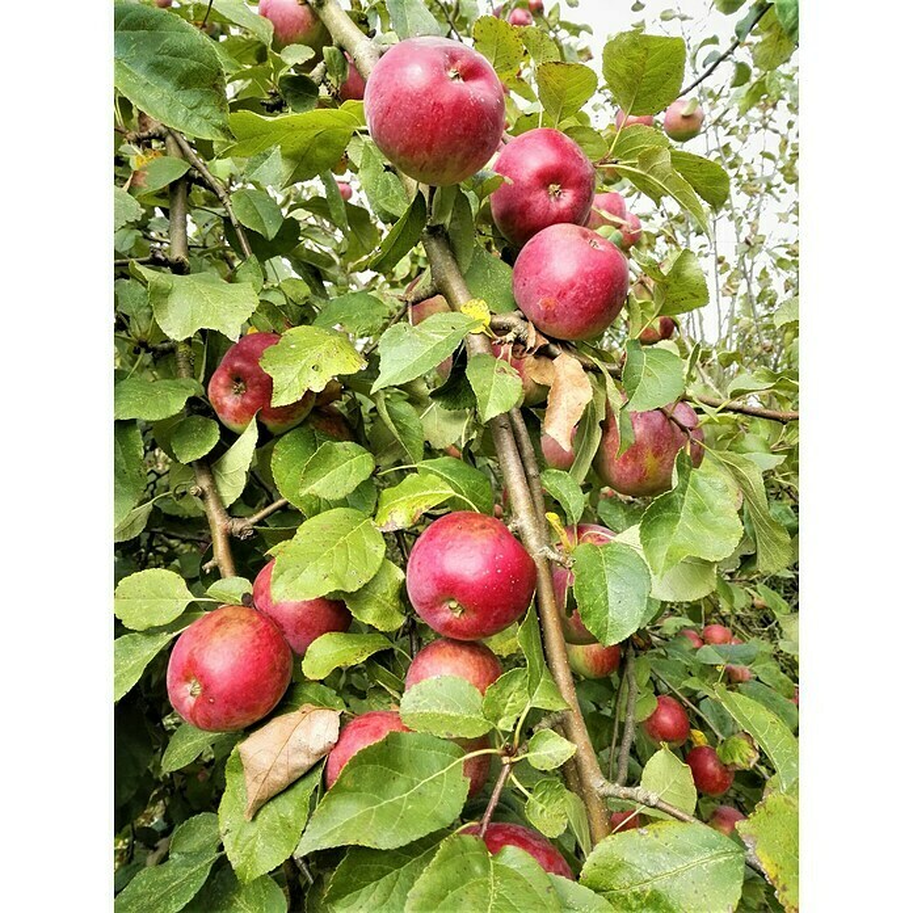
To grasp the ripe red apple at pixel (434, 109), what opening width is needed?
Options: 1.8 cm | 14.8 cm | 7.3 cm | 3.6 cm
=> 7.3 cm
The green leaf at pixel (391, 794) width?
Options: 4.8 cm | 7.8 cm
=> 4.8 cm
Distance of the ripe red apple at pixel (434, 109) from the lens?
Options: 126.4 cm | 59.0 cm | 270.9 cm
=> 59.0 cm
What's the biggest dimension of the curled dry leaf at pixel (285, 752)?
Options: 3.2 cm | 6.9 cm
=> 6.9 cm
